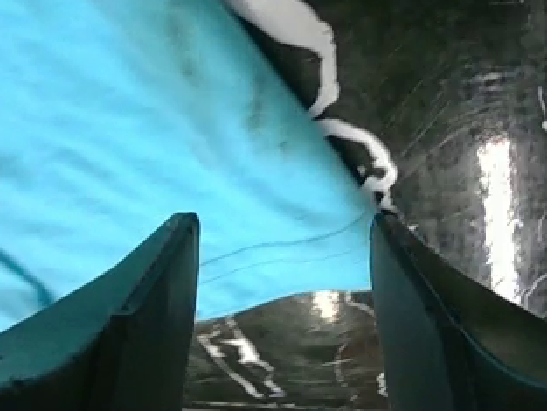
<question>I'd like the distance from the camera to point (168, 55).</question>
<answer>157 millimetres</answer>
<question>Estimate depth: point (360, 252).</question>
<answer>191 millimetres</answer>
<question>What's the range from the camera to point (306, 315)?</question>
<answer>231 millimetres</answer>
